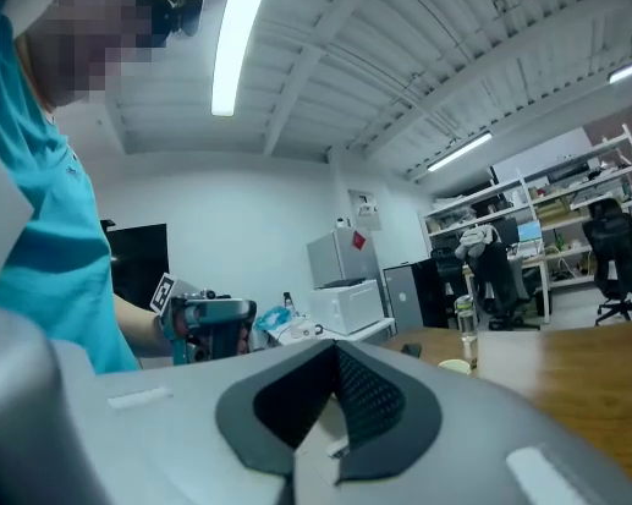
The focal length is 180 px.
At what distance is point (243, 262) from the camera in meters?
2.211

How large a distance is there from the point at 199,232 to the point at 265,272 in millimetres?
926

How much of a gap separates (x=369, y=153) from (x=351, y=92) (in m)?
1.160

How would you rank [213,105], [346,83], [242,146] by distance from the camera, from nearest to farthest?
[213,105] → [346,83] → [242,146]

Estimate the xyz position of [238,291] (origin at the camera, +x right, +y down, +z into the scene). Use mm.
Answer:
(-922, 463, 2135)

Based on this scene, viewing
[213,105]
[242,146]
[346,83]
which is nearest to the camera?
[213,105]

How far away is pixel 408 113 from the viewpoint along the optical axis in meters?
2.105

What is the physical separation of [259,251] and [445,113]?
346.9 centimetres

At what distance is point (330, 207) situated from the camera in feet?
9.274

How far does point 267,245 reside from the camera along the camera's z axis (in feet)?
7.734

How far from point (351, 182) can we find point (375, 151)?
71.1 cm

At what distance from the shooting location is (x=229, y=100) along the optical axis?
1242 mm

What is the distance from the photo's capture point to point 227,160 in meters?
2.314

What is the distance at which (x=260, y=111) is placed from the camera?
6.385 feet

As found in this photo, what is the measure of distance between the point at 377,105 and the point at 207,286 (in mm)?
3179

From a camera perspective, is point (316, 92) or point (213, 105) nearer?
point (213, 105)

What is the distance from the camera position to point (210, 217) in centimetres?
213.1

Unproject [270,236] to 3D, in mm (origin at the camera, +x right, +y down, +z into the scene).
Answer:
(-591, -205, 2393)

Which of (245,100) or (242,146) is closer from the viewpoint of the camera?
(245,100)

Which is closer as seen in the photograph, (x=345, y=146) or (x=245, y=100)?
(x=245, y=100)

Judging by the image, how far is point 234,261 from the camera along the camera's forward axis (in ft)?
7.105

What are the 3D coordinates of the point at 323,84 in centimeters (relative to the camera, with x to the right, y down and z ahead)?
(2.4, -198.2, 173.4)

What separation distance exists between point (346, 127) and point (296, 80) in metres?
1.230
